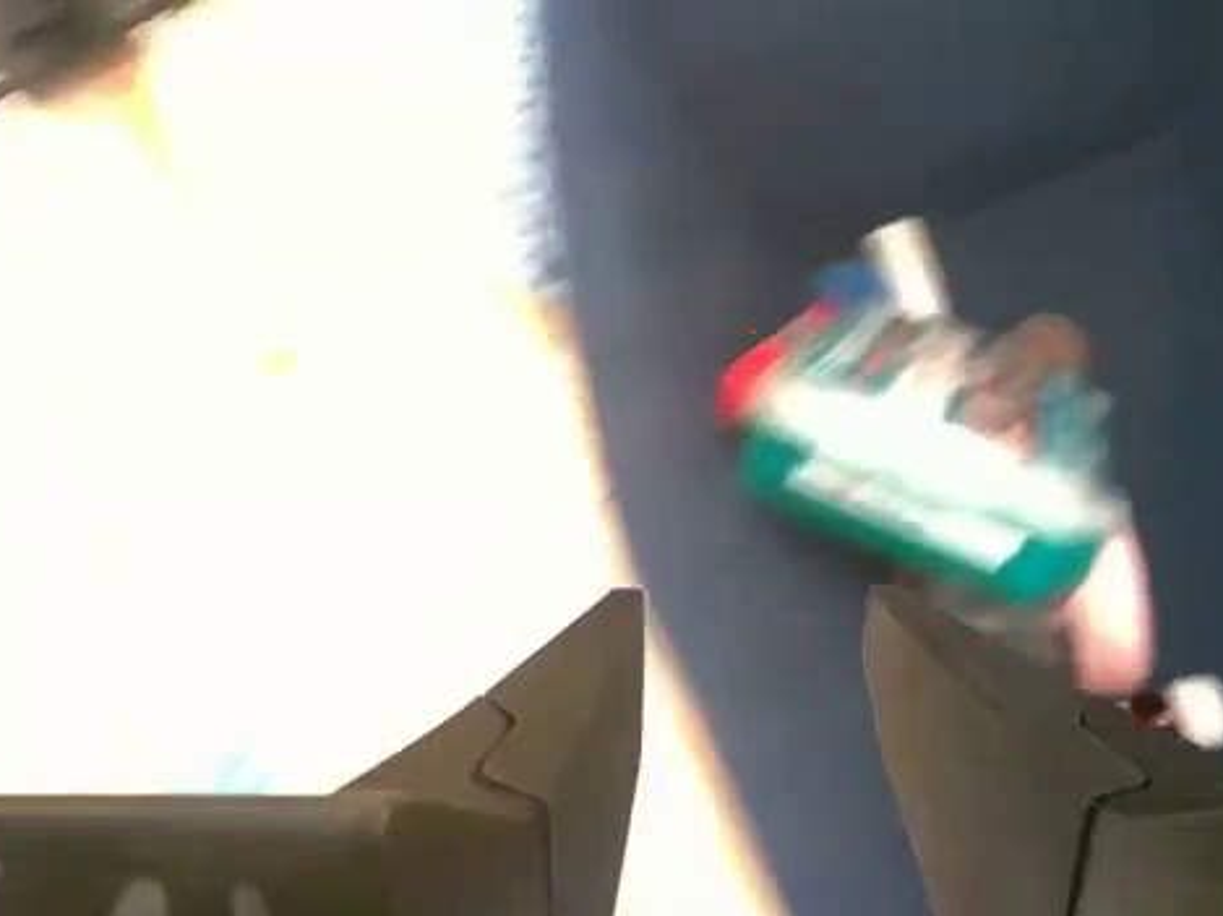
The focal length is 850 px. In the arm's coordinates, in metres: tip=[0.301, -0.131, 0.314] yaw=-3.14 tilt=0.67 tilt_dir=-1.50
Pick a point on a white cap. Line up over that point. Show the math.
White cap: pixel (900, 244)
Going straight down, the gripper lands at: (733, 710)
Error right in the image ≈ 0.089 m
Error up in the image ≈ 0.229 m
Image right, in the arm's axes = (cos(yaw), sin(yaw)) = (cos(-3.14), sin(-3.14)) = (-1.000, -0.002)
Image up, in the arm's axes = (-sin(yaw), cos(yaw)) = (0.002, -1.000)
Move = error right × image right + error up × image up = 0.089 × (-1.000, -0.002) + 0.229 × (0.002, -1.000) = (-0.089, -0.229) m
Goal = tip + move = (0.301, -0.131) + (-0.089, -0.229) = (0.212, -0.360) m
Distance to move = √((-0.089)² + (-0.229)²) = 0.246 m
Lined up to begin with (within 0.02 m)? 0.246 ≥ 0.02, so no
